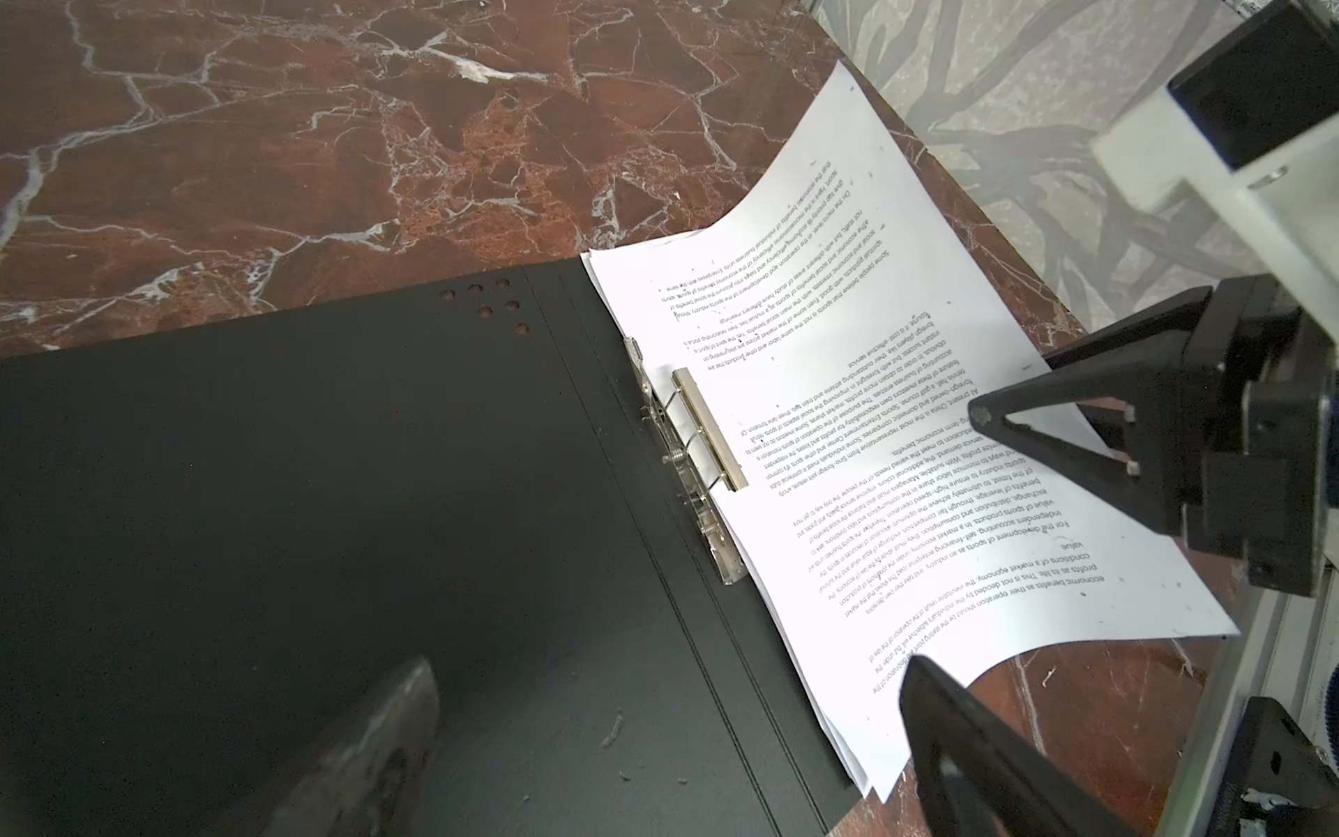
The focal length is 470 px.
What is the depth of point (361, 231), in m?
0.26
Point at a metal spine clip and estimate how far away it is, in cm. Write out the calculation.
Location: (676, 457)
Endpoints: (671, 465), (723, 438)
Span in pixels = sqrt((723 - 671)^2 + (465 - 438)^2) = 59 px
Physical span ≈ 3.3 cm
Depth = focal length * physical span / span in pixels = 470 * 3.3 / 59 = 26.3 cm
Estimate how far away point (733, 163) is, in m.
0.39
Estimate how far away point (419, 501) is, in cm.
21.0
